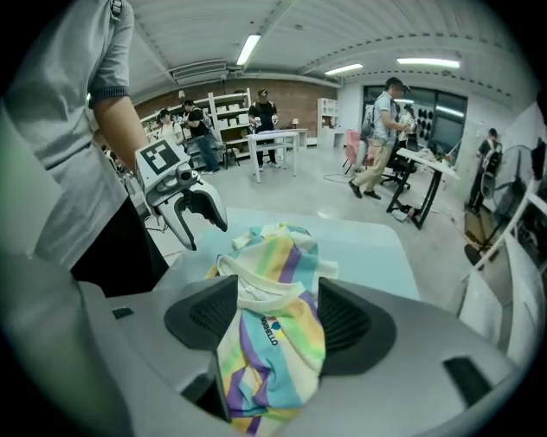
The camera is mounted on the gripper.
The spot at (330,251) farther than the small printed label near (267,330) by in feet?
0.4 feet

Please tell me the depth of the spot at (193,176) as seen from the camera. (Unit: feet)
0.7 feet

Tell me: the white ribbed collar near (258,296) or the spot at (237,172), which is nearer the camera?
The white ribbed collar near (258,296)

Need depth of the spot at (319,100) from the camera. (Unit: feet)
11.7 feet

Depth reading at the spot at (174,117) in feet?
7.5 feet

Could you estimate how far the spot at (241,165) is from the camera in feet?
10.5 feet

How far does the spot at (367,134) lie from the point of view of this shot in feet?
4.3 feet

